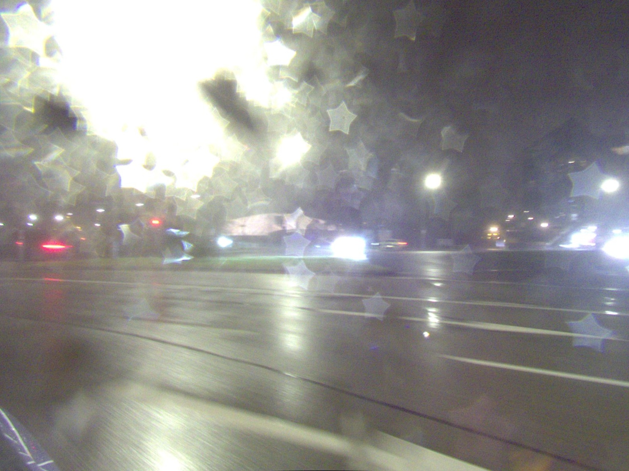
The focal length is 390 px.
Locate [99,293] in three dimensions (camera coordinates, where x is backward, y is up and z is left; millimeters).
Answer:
(-10168, -1451, 5477)

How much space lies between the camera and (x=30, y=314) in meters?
7.59

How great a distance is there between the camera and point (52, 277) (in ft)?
44.7

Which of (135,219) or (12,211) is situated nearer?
(12,211)

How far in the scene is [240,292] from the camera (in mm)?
10296

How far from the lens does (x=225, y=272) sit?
14785 mm

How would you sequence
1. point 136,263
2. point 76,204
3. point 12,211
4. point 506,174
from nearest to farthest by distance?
1. point 136,263
2. point 76,204
3. point 12,211
4. point 506,174

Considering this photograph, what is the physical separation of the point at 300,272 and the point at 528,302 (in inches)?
317

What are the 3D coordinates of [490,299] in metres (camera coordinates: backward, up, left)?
(-8.66, -1.40, -3.92)

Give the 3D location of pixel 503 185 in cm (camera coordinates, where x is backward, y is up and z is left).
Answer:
(-6328, 794, -3092)

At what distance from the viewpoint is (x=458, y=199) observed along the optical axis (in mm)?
60930

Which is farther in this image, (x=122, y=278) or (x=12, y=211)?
(x=12, y=211)

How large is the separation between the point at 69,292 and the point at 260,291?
4937 mm

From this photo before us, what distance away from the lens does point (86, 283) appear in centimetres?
1203

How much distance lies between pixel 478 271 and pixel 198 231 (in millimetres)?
35051

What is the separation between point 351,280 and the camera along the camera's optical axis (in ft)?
40.9

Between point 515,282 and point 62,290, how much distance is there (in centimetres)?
1277

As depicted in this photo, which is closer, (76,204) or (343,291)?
(343,291)

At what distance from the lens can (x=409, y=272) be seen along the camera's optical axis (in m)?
14.6

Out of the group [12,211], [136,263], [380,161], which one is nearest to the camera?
[380,161]

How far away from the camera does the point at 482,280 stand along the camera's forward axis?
39.9ft

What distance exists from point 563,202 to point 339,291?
6479cm

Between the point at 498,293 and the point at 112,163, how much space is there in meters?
18.3
